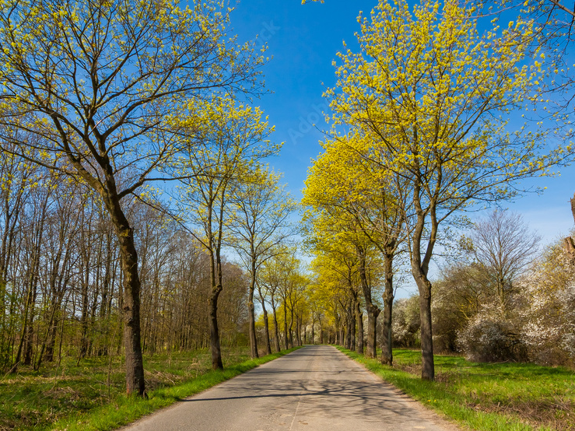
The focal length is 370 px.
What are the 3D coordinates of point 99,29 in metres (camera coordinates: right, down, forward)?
(-4.42, -4.35, 8.66)

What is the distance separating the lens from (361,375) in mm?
14719

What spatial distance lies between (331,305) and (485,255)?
67.0 feet

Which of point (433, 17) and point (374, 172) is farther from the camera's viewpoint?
point (374, 172)

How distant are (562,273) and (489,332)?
19.5 ft

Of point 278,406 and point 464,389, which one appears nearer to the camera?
point 278,406

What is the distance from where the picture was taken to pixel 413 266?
12.4 m

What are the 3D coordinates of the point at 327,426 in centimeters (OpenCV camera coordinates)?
(70, 366, 636)

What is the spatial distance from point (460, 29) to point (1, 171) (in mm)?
18892

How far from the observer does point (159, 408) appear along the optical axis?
8285mm

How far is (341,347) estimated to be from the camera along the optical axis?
4967 centimetres

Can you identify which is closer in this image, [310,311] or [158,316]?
[158,316]

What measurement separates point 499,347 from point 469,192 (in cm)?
1344

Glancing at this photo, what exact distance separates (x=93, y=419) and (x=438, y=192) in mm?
11110

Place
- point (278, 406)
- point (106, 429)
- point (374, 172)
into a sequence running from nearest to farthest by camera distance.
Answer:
point (106, 429)
point (278, 406)
point (374, 172)

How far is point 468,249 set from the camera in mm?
14666

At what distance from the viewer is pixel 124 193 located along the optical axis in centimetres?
937

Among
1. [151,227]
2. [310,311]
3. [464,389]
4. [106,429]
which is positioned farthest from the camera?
[310,311]

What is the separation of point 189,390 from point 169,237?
748 inches

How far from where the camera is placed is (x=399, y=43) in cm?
1099

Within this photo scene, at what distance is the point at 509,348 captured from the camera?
21.4 metres

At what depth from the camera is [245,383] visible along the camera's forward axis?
40.5ft

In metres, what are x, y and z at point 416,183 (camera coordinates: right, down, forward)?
(4.21, -1.04, 12.21)
